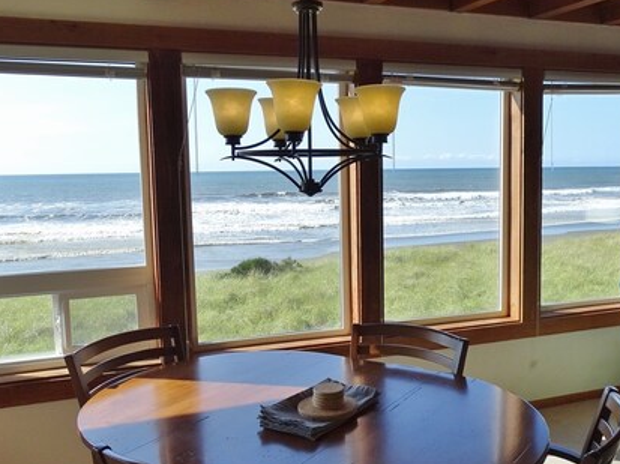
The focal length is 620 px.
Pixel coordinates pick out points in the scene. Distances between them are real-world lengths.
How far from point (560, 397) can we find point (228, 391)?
101 inches

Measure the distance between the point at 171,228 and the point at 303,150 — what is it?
1400 mm

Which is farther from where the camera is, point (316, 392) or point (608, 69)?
point (608, 69)

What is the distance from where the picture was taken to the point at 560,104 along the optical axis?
3.72 metres

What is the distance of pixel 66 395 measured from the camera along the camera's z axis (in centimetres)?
301

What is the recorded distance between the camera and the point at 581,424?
3.50 metres

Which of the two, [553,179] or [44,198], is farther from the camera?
[553,179]

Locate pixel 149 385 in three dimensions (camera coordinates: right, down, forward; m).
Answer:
(-0.56, 0.54, 2.24)

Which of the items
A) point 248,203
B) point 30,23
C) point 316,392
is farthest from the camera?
point 248,203

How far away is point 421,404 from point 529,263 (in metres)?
2.02

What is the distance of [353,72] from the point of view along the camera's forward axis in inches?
129

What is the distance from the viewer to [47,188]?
3097mm

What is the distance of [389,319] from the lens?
3517 millimetres

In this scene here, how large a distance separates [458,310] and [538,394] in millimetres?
760

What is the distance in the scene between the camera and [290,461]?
1595mm

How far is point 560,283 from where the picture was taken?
392cm

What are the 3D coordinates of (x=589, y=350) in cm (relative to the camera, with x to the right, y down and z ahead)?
(183, 78, 388)

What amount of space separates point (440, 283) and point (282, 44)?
5.42 feet

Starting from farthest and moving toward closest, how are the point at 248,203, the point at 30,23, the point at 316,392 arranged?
1. the point at 248,203
2. the point at 30,23
3. the point at 316,392

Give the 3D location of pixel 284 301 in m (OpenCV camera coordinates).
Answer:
(-0.13, 0.38, 3.43)

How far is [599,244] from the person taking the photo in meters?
4.04

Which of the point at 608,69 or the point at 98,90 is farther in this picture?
the point at 608,69

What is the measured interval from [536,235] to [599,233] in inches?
26.4
